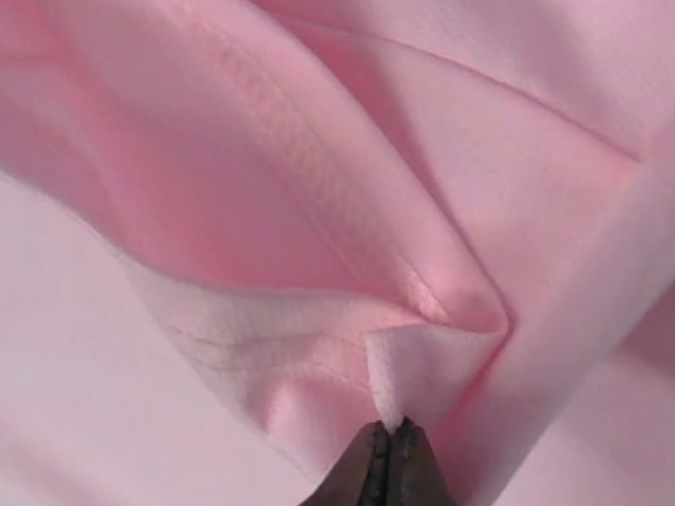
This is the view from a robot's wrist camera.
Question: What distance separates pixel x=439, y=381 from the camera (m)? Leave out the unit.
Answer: 0.159

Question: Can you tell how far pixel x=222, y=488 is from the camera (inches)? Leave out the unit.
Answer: 9.7

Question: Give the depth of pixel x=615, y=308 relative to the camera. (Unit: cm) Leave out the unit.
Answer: 16.0

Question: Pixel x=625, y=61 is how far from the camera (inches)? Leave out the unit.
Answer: 5.9

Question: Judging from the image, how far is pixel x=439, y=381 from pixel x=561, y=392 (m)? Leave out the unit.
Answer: 0.028

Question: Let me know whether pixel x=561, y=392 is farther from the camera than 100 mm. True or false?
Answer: true

